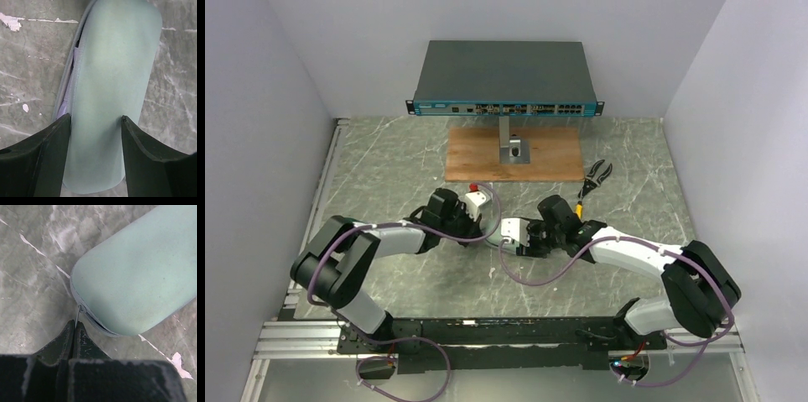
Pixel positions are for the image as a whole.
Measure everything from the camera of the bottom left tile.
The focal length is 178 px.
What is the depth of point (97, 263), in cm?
11.3
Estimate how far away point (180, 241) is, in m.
0.112
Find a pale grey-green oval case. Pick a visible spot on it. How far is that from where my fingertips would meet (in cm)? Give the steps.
Where the fingertips would meet: at (76, 325), depth ≈ 14.9 cm
Pale grey-green oval case: at (164, 266), depth ≈ 11.0 cm
Forward = object depth - fingertip depth = 11.0 - 14.9 = -3.9 cm
Right of the fingertips ≈ 5.7 cm
Down from the fingertips ≈ -4.1 cm
Distance = √(forward² + right² + down²) = √((-3.9)² + 5.7² + (-4.1)²) = 8.0 cm
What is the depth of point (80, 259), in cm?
12.0
